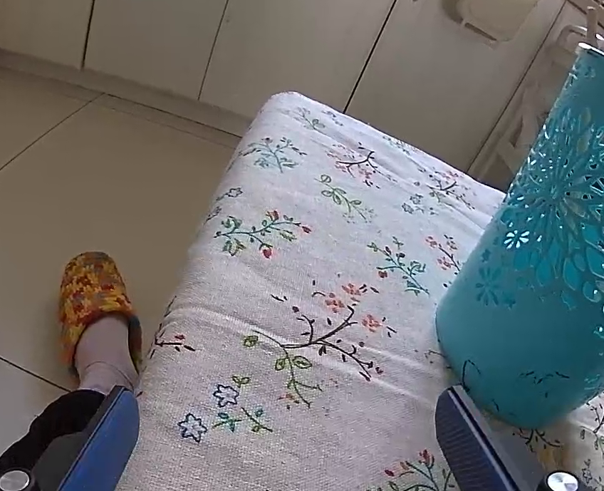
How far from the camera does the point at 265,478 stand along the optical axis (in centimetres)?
13.4

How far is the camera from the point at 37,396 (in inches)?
20.32

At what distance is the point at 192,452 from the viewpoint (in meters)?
0.13

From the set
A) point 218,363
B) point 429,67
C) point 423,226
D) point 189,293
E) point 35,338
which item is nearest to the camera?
point 218,363

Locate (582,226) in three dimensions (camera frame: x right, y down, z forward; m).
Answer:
(0.110, -0.009, 0.147)

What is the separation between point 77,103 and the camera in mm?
1090

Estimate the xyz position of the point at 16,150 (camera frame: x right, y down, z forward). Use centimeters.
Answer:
(-66.7, -23.6, 86.4)

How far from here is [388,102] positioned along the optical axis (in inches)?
42.95

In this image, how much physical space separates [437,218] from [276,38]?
0.88 metres

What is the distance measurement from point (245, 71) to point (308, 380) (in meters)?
1.06

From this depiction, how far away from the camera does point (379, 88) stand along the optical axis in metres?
1.07

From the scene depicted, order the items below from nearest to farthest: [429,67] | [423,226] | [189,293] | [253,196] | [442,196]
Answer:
[189,293] < [253,196] < [423,226] < [442,196] < [429,67]

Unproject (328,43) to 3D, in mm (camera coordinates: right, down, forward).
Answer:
(70, -505, 1016)

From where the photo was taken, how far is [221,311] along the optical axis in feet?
0.60

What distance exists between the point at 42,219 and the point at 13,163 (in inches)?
8.56

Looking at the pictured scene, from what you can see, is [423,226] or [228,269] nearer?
[228,269]

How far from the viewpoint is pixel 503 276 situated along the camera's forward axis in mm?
187

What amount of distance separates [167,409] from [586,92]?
0.20 m

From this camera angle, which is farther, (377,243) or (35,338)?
(35,338)

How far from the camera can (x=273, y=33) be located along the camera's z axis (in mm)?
1017

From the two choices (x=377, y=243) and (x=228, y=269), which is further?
(x=377, y=243)

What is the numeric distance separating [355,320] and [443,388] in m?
0.06

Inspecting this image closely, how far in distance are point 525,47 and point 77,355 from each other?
1.16 m
